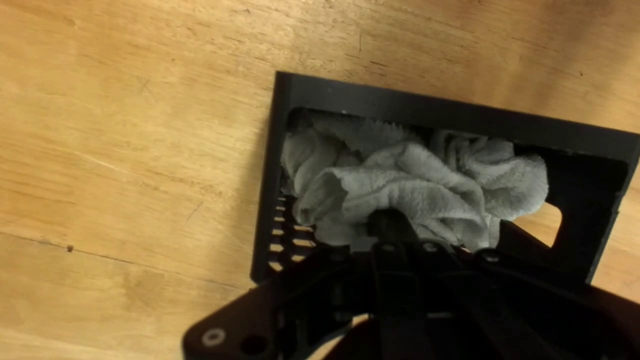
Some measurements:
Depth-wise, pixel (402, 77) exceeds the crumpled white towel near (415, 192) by 9.1 centimetres.
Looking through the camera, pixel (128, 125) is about 24.8 centimetres away.
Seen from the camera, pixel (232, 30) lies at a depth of 23.8 centimetres.
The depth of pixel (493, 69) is 25.5 centimetres.
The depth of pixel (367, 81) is 25.2 centimetres.
